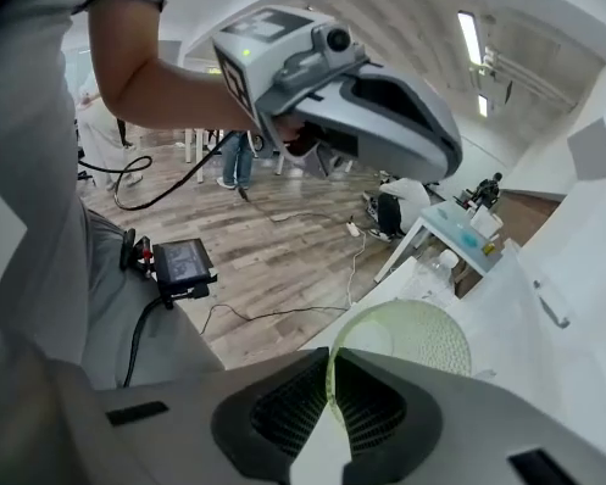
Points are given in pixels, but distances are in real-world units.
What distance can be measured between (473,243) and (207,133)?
389.2 cm

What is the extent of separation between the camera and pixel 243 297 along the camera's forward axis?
1152 mm

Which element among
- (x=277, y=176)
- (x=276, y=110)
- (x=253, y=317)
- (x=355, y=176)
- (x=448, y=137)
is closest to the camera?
(x=448, y=137)

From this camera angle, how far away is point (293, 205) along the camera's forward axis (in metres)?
2.138

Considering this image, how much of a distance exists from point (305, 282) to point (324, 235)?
0.642 metres

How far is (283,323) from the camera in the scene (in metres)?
1.079

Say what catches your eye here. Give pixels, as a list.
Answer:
- pale green see-through cup (409, 336)

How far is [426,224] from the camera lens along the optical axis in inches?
42.29

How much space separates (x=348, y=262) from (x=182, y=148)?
10.786ft

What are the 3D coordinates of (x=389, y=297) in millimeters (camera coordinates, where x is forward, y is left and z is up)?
(425, -220, -141)

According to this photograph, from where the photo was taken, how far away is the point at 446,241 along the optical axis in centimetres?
97.7

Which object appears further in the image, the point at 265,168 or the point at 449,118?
the point at 265,168

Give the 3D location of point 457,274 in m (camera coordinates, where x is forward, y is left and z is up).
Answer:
(1.856, -1.975, -0.376)

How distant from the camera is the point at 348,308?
1.254 meters

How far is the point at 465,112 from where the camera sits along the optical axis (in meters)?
3.199

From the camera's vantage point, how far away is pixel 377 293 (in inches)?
16.96

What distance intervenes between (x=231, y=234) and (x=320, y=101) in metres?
1.570

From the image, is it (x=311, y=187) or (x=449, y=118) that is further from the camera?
(x=311, y=187)
